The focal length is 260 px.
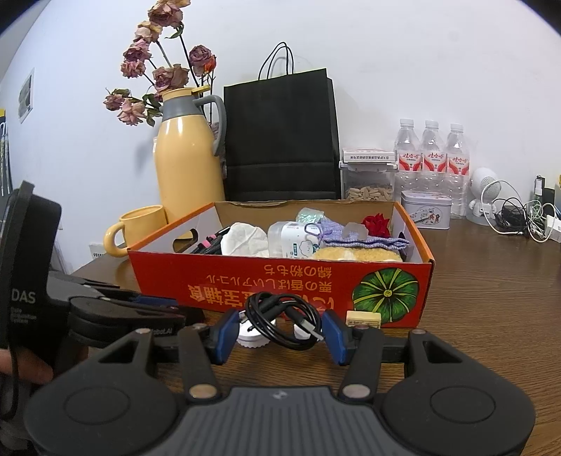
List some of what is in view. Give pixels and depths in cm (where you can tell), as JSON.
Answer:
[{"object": "tin", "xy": [426, 209], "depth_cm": 45.5}, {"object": "coiled black USB cable", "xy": [284, 321]}, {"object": "black paper bag", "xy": [281, 137], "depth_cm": 52.3}, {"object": "beige eraser", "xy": [364, 318]}]

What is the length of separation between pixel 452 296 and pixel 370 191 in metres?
0.292

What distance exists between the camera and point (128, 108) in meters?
0.465

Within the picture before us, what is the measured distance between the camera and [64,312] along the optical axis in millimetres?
109

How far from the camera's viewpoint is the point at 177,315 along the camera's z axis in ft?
0.559

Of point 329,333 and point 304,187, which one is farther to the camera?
point 304,187

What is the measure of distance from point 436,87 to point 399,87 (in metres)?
0.095

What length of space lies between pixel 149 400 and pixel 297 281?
0.185m

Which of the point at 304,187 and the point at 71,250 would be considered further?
the point at 71,250

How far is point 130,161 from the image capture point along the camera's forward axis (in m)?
0.814

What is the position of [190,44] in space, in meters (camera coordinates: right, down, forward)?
(-0.274, -0.631, 0.567)

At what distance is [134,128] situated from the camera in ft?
2.470

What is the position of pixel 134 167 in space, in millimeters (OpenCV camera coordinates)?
(-540, -314, 818)

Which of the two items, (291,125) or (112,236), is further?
(291,125)

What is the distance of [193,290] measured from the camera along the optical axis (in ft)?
0.881

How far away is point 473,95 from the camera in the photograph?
16.31 inches

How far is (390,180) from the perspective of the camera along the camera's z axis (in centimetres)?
46.5

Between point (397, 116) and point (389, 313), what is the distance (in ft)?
1.682
